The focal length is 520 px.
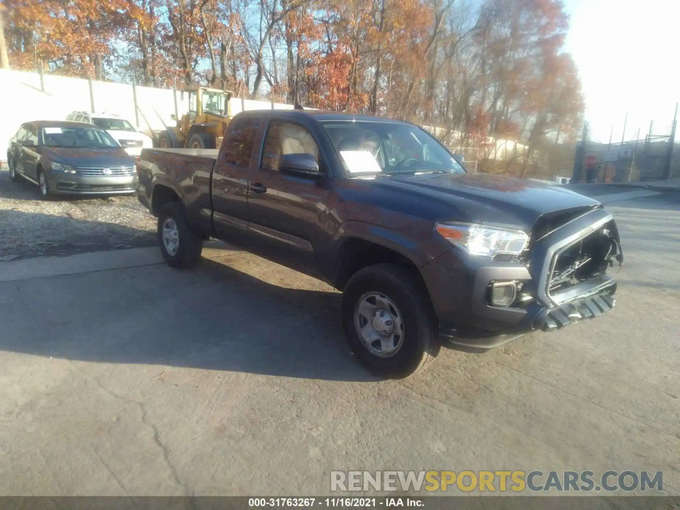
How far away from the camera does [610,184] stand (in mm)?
20609

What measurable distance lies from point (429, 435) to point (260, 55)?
108 feet

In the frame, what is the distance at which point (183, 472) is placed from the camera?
284 centimetres

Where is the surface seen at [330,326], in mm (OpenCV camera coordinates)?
(-88, 669, 4891)

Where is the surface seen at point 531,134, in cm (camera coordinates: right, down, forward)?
(1214, -767, 3291)

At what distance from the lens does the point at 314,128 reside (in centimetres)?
458

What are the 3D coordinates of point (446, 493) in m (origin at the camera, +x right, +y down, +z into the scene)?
(0.57, 1.27, 2.76)

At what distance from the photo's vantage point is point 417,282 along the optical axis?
366cm

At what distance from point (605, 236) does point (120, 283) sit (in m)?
4.97

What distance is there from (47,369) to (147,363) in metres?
0.72

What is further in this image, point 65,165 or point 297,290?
point 65,165

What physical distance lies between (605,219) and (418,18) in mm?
29467

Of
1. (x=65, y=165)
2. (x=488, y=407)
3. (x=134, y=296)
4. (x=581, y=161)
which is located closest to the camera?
(x=488, y=407)

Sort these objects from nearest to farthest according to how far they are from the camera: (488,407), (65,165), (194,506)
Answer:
(194,506) < (488,407) < (65,165)

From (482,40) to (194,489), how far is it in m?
34.8

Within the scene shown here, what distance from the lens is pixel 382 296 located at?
381cm

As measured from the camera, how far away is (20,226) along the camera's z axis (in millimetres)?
8133

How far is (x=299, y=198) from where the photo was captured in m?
4.50

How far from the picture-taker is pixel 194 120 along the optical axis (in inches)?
733

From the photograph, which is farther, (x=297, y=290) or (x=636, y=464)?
(x=297, y=290)

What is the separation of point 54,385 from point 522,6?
35.0m

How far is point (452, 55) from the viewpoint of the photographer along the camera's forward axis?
32625 mm
